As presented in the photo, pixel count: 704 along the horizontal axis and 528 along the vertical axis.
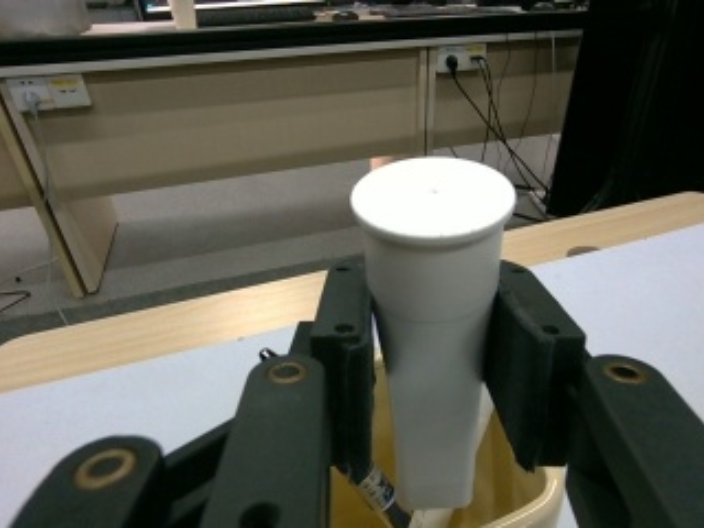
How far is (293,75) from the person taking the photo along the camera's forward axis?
1.49 metres

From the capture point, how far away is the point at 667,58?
1132 millimetres

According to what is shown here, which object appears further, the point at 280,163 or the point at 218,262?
the point at 218,262

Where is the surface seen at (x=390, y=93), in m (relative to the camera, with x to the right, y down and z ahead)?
(0.131, -0.569, 1.589)

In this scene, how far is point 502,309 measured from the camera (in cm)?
8.6

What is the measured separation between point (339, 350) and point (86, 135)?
163.4 centimetres

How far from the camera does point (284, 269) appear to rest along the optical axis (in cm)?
174.1

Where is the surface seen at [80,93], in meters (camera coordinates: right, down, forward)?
(-0.754, -0.475, 1.380)

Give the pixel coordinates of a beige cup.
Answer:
[515, 502]

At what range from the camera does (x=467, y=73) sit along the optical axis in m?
1.59

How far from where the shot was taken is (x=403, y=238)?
0.08 metres

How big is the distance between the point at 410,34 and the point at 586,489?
3.918ft

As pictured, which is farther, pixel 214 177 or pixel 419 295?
pixel 214 177

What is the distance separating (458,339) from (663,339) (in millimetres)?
335

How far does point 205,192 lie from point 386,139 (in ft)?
3.53

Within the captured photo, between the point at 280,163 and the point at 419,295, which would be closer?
the point at 419,295

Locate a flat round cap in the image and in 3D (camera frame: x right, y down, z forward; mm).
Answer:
(434, 196), at (15, -12, 83)

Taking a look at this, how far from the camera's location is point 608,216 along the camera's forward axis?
55.0 cm

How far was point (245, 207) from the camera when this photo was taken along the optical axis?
2.19 m
